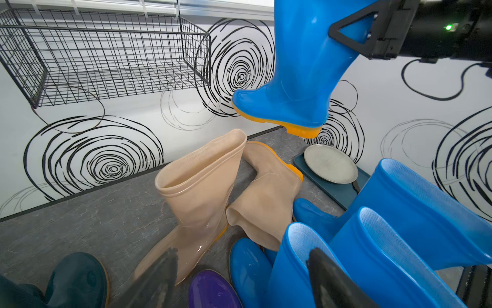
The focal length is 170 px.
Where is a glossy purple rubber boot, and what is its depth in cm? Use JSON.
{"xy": [211, 293], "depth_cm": 32.7}
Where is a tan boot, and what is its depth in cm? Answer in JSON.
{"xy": [260, 211], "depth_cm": 41.5}
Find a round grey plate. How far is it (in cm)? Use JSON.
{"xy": [327, 161], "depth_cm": 69.8}
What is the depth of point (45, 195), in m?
0.466
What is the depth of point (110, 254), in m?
0.389
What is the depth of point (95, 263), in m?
0.349
